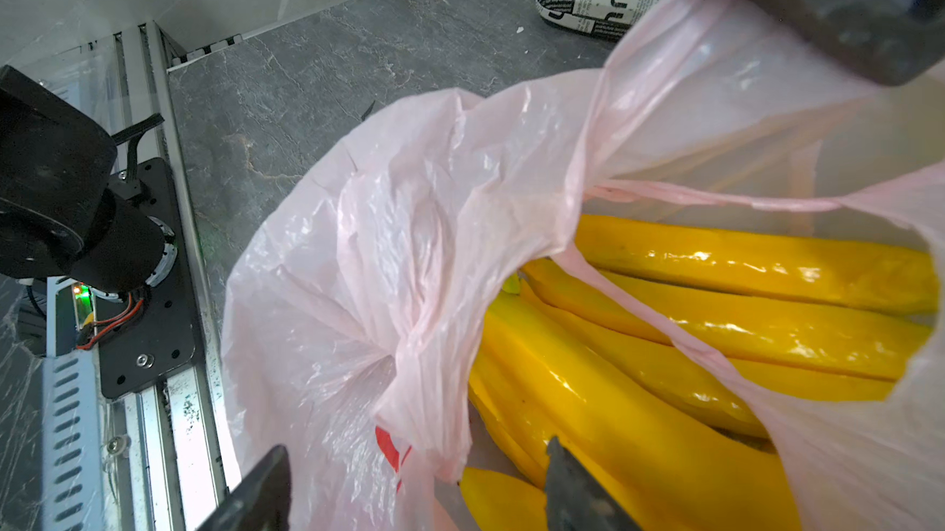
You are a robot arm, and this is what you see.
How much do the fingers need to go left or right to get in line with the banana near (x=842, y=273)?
Something like 16.9 cm to the right.
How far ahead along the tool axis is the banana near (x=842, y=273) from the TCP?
That'd be 6.7 cm.
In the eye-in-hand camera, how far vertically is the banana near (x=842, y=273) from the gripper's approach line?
The banana near (x=842, y=273) is 1.6 cm up.
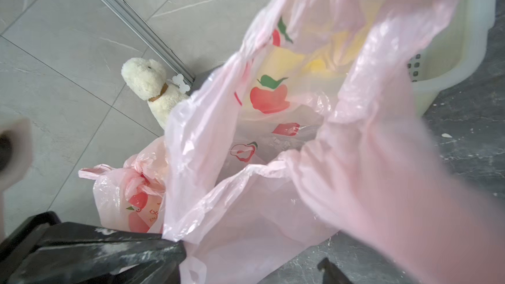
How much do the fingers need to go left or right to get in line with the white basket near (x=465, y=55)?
Something like 18.4 cm to the right.
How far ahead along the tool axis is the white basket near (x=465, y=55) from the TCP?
That'd be 13.1 cm.
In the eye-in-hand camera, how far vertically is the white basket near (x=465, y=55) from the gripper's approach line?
The white basket near (x=465, y=55) is 8.7 cm up.
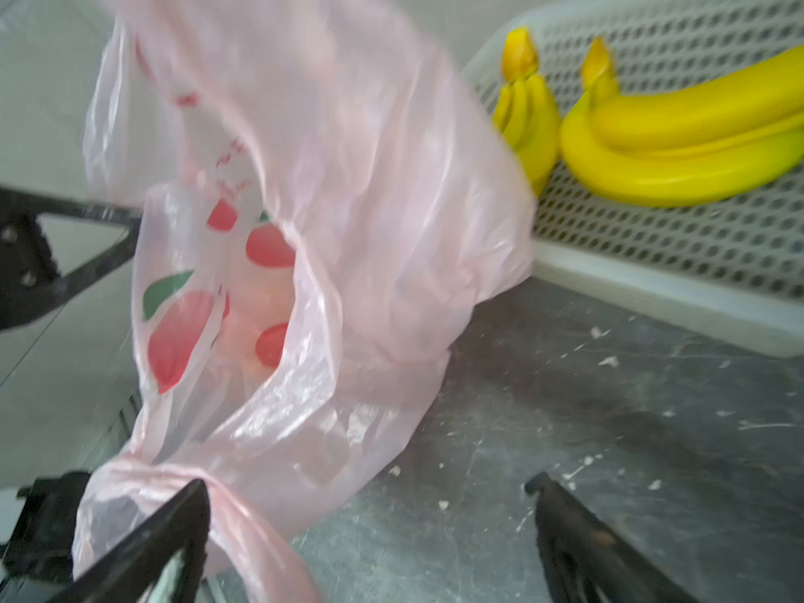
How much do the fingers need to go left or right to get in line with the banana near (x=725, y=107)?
Something like 21.9 cm to the right.
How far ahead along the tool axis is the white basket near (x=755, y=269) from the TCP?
That'd be 16.2 cm.
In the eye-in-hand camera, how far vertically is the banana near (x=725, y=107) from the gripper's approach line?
The banana near (x=725, y=107) is 9.5 cm up.
